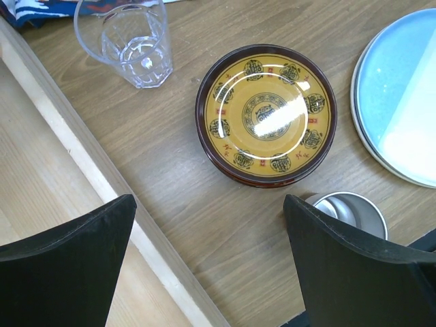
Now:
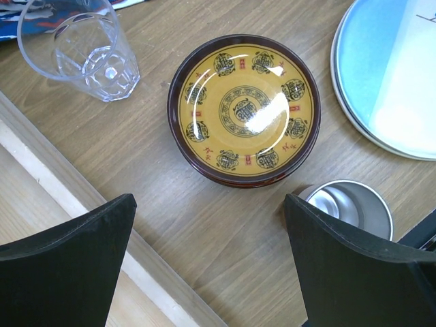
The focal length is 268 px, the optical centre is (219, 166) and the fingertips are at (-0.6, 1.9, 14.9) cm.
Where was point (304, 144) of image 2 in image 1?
[316, 155]
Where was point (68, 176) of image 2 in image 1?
[95, 152]
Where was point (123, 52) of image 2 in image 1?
[164, 47]
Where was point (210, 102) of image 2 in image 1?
[236, 103]
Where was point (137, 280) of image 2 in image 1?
[146, 255]
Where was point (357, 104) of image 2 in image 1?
[370, 125]
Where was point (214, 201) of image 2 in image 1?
[225, 195]
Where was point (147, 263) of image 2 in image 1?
[156, 241]
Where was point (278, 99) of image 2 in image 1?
[299, 109]
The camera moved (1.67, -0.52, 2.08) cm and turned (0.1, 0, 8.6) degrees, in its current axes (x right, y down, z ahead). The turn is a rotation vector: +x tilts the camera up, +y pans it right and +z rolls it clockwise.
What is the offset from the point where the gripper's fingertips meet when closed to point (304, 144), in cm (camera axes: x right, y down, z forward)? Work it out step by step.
Match in image 1: (316, 155)
Lens distortion: small
Corrected for the turn = (316, 155) rotated by (-0.1, 0, -8.6) degrees = (313, 141)
Parallax in x = 313 - 304 = 9 px, too small to triangulate
Depth by eye ≈ 26.3 cm
Right of the camera = (x - centre x) × depth / focal length = (304 - 219) × 26.3 / 268 = 8.3 cm
Down from the camera = (y - centre y) × depth / focal length = (144 - 166) × 26.3 / 268 = -2.2 cm
Offset = (right, down, depth) - fingertips = (8.3, -2.2, 26.3) - (-0.6, 1.9, 14.9) = (8.9, -4.1, 11.4) cm
Between the fingers? no
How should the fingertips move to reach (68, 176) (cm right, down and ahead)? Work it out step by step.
Match in image 1: (95, 152)
Lens distortion: small
Corrected for the turn = (95, 152) rotated by (-0.1, 0, -8.6) degrees = (94, 171)
Parallax in x = 94 - 68 = 26 px
Pixels from centre = 94 - 219 = -125 px
Depth = (focal length × move right - pixels from centre × move ahead) / parallax = (268 × 1.67 - (-125) × 2.08) / 26 = (447.56 - (-260)) / 26 = 707.56 / 26 = 27.2 cm
Right of the camera ≈ -15.5 cm
Down from the camera ≈ 1.0 cm
Offset = (right, down, depth) - fingertips = (-15.5, 1.0, 27.2) - (-0.6, 1.9, 14.9) = (-14.9, -0.9, 12.3) cm
Between the fingers? no
